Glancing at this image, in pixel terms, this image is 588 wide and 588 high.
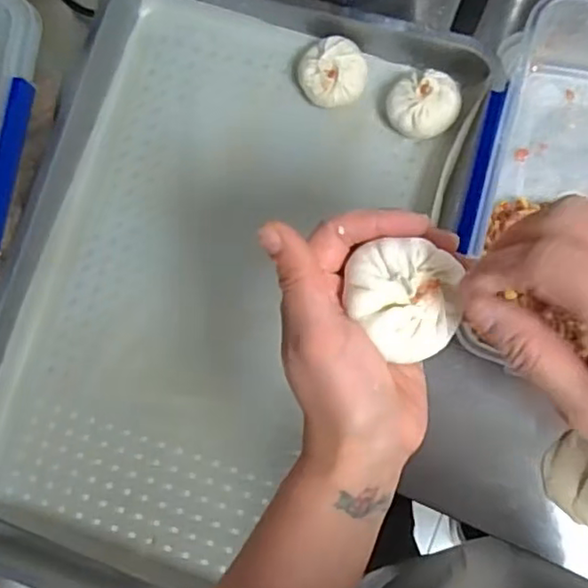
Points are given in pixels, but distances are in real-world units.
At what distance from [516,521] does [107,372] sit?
16.24 inches

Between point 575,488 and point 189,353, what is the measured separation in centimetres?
36.9

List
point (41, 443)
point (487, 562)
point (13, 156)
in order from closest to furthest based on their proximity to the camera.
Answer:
point (13, 156), point (41, 443), point (487, 562)

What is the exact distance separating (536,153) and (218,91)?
314 millimetres

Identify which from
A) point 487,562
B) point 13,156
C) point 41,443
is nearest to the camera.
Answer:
point 13,156

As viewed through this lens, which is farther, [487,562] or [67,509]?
[487,562]

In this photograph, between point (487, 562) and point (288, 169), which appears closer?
point (288, 169)

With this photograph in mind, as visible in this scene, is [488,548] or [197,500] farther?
[488,548]

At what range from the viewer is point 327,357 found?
282 millimetres

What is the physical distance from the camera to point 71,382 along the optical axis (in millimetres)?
620

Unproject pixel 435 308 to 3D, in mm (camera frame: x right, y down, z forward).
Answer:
(68, 7, 299)

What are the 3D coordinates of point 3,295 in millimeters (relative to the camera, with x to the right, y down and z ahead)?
(-281, 1, 601)

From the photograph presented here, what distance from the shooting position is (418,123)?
0.56 metres

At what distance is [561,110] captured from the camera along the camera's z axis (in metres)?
0.58

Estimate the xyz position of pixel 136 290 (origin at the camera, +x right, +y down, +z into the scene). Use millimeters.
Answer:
(-156, -4, 616)

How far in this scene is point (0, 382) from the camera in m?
0.61

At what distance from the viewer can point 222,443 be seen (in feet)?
1.95

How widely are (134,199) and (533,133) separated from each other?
1.258 feet

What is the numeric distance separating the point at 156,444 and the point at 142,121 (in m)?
0.32

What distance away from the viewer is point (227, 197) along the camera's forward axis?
0.60 m

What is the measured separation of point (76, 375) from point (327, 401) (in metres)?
0.41

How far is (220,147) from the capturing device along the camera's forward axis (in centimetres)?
61.7

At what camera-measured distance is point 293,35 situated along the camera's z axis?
24.19 inches
